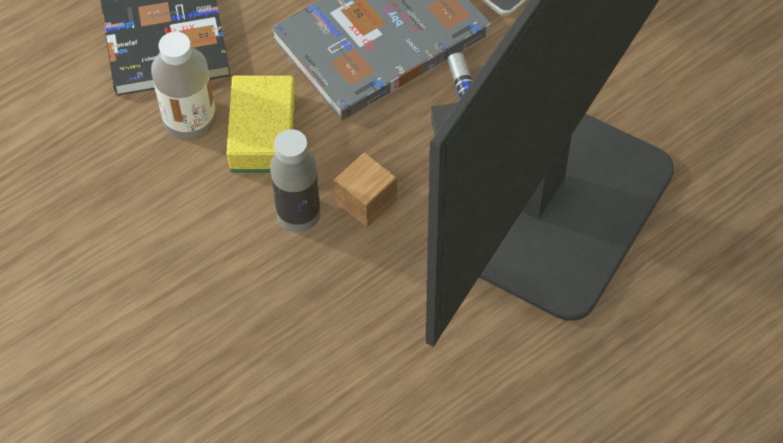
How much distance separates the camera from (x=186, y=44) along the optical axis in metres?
1.536

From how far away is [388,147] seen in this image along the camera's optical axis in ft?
5.325

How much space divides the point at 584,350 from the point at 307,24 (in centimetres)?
46.2

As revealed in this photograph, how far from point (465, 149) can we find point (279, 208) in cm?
42.3

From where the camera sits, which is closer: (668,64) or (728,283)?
(728,283)

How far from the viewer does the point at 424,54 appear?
165.9 cm

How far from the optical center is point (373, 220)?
157.4cm

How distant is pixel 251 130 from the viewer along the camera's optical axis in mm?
1592

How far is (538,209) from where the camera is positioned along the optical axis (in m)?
1.550

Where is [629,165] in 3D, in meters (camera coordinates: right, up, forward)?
(0.238, 0.056, 1.597)

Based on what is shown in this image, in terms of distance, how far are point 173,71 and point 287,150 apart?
0.160m

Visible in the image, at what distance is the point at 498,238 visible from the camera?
1392mm

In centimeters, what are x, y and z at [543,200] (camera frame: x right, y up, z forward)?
(14.7, 2.0, 154.4)

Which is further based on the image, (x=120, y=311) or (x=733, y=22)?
(x=733, y=22)

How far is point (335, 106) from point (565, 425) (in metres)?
0.415

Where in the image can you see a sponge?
(258,120)

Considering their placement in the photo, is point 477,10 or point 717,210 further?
point 477,10

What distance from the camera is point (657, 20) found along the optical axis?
1.703 meters
